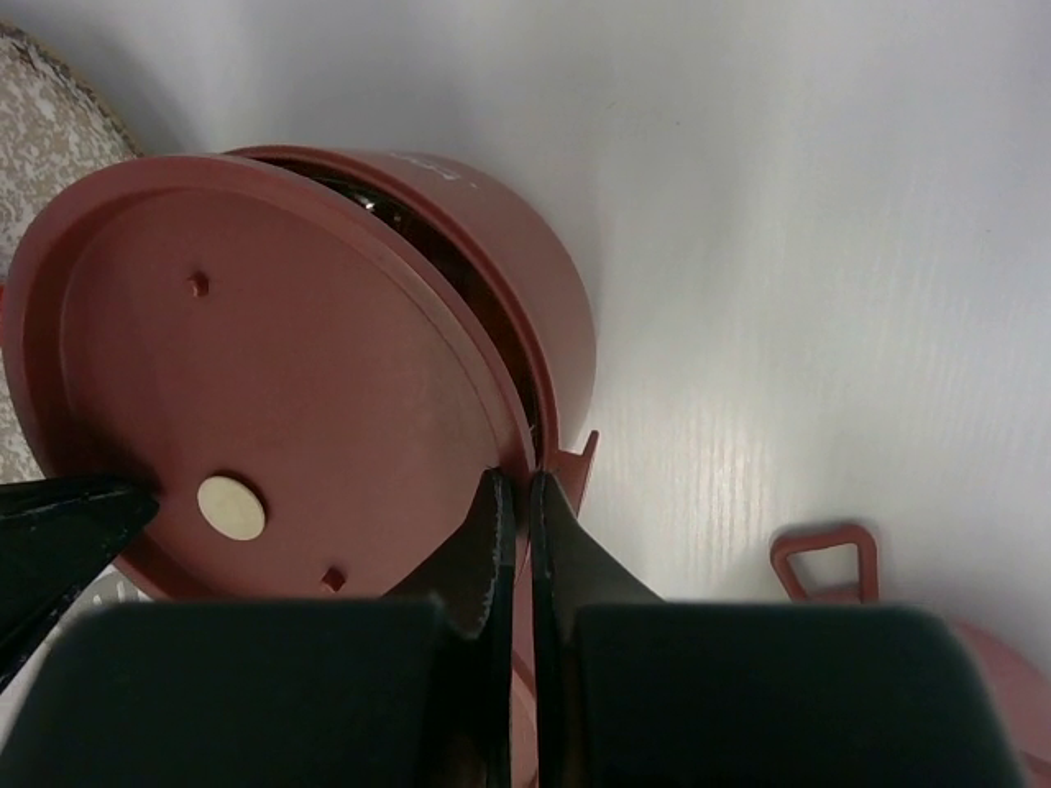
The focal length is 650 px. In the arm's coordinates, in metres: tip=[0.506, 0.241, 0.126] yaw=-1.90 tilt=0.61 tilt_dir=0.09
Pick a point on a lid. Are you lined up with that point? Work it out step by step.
Lid: at (217, 319)
Spot straight below the gripper: (543, 455)
Offset right in the picture ≈ -0.076 m
Offset up in the picture ≈ 0.035 m
Picture right, in the arm's axes = (cos(yaw), sin(yaw)) = (cos(-1.90), sin(-1.90)) = (-0.323, -0.946)
Picture up, in the arm's axes = (-sin(yaw), cos(yaw)) = (0.946, -0.323)
Move = offset right · picture right + offset up · picture up = -0.076 · (-0.323, -0.946) + 0.035 · (0.946, -0.323) = (0.058, 0.061) m
Target = tip + move = (0.506, 0.241) + (0.058, 0.061) = (0.564, 0.302) m
Length of the move = √(0.058² + 0.061²) = 0.084 m
Lined up (within 0.02 m)? 0.084 ≥ 0.02, so no
